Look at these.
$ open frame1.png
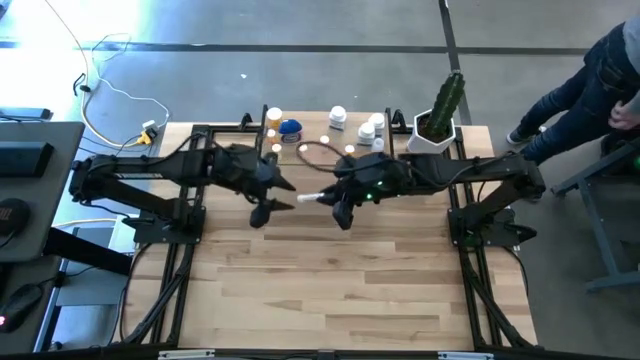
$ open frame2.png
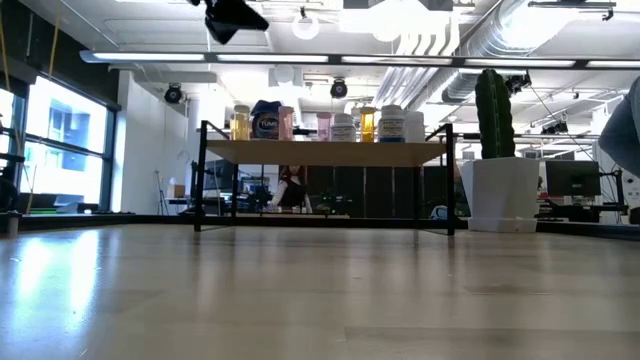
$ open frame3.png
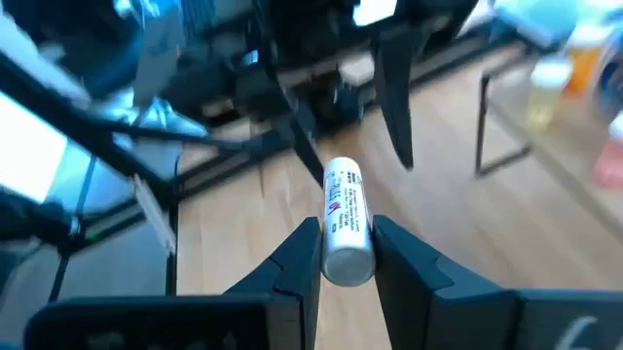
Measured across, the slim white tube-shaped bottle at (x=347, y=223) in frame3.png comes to 1.6cm.
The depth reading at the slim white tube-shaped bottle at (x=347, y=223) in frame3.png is 9.8cm.
